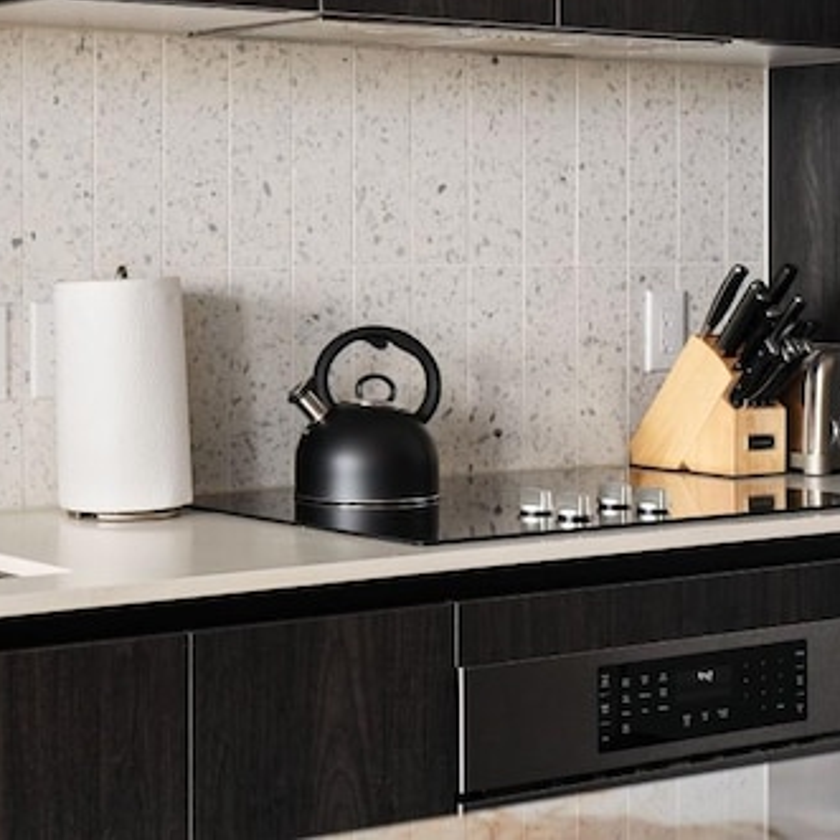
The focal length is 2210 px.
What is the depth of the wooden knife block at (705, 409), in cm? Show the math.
Edge pixels: (629, 442), (786, 441)
Physical size ~ 24.8 cm
Apparent size = sqrt((786 - 629)**2 + (442 - 441)**2) = 157 px
Depth = focal length * physical size / apparent size = 2210 * 24.8 / 157 = 349.1 cm
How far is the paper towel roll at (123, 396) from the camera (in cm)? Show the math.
Edge pixels: (117, 273), (128, 516)
Physical size ~ 32.0 cm
Apparent size = sqrt((128 - 117)**2 + (516 - 273)**2) = 243 px
Depth = focal length * physical size / apparent size = 2210 * 32.0 / 243 = 291.0 cm
